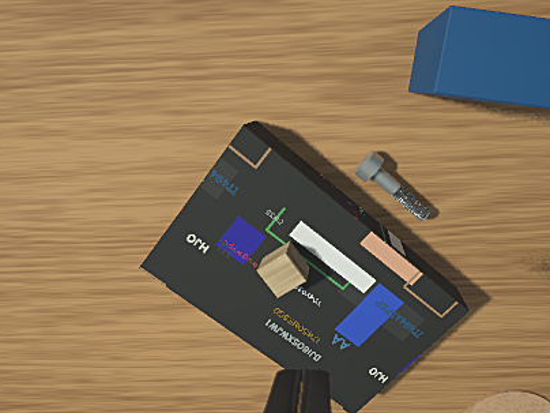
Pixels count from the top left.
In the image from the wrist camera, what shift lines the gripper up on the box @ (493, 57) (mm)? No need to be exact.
right by 89, up by 99
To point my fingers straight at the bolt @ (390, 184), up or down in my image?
up
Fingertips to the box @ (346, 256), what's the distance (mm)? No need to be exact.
181
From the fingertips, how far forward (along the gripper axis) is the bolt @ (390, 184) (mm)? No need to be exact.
201
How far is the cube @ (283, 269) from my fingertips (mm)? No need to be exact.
158
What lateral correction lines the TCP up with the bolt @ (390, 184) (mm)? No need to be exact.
right by 50
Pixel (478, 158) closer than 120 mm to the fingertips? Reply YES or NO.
NO
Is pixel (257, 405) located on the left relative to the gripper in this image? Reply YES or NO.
YES
